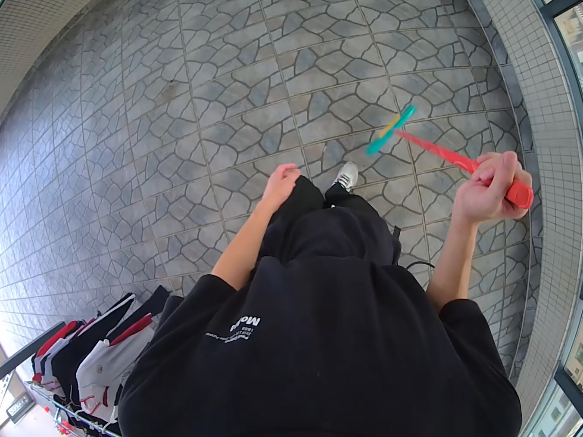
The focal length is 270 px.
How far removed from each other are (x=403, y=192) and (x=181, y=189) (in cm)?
140.3

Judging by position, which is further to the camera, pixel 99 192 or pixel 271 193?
pixel 99 192

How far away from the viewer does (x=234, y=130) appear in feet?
4.98

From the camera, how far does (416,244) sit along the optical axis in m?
1.48

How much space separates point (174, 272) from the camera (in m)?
1.78

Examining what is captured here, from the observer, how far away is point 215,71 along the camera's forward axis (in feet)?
4.72

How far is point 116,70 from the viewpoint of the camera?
1.49m

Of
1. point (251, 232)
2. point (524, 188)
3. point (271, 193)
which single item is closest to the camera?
point (524, 188)

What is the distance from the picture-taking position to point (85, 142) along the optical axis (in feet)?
5.54

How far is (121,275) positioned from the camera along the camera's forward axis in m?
1.90

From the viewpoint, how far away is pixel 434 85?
1.29m

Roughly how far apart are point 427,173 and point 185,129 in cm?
153.1

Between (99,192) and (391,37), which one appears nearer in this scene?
(391,37)

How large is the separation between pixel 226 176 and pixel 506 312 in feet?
7.32

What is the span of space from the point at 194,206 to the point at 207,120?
0.56 metres

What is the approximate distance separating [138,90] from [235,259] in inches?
70.23

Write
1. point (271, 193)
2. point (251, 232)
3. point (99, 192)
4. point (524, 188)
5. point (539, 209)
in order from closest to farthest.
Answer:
point (524, 188), point (251, 232), point (271, 193), point (539, 209), point (99, 192)

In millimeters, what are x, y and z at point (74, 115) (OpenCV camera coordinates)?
(-1996, -957, 1679)

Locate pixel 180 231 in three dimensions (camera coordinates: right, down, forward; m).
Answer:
(-0.762, 0.085, 1.709)

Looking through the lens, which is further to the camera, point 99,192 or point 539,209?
point 99,192

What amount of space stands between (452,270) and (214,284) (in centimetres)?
37.3

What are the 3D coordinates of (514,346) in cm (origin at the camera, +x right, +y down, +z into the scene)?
(184.7, 106.3, 141.2)

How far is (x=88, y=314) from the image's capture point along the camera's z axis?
211.5 cm
